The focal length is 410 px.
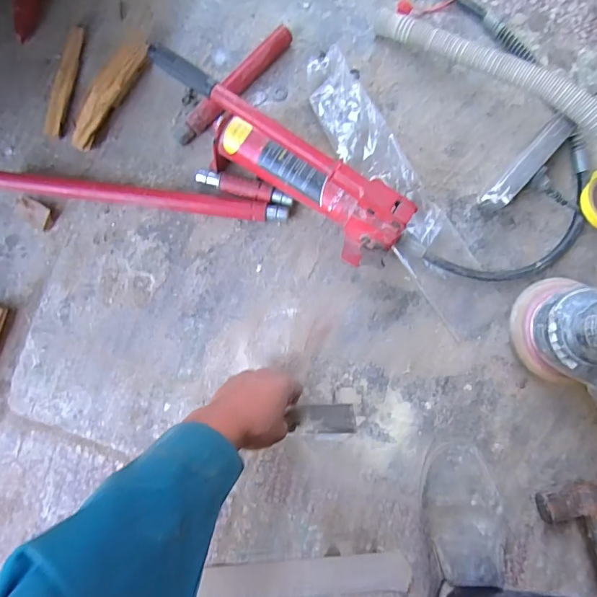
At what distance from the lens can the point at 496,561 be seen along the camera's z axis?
505mm

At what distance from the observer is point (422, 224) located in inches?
24.13

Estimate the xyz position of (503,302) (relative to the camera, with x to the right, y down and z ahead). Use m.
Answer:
(0.296, 0.006, 0.593)

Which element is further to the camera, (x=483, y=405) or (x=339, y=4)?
(x=339, y=4)

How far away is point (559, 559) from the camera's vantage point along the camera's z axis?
559 millimetres

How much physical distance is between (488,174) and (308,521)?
0.573 metres

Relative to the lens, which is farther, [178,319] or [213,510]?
[178,319]

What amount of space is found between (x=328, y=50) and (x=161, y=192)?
342mm

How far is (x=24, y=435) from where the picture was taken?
23.87 inches

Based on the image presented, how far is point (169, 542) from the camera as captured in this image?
1.012ft

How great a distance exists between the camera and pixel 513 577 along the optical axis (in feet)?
1.830

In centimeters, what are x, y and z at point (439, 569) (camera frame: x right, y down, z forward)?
(17.3, 33.2, 50.4)

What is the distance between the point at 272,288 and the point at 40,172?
41.3cm

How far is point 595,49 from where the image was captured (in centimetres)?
65.1

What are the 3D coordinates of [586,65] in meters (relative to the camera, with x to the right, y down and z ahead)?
(0.454, -0.367, 0.647)

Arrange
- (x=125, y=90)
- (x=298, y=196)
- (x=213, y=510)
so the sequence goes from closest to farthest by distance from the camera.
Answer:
1. (x=213, y=510)
2. (x=298, y=196)
3. (x=125, y=90)

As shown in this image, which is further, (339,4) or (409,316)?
(339,4)

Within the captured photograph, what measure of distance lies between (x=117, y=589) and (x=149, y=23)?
77.8 centimetres

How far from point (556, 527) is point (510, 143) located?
1.826 feet

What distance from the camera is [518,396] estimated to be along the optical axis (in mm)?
585

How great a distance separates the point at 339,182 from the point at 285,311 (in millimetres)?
206

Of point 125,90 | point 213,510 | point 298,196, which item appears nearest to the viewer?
point 213,510

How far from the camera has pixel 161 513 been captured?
0.315 metres
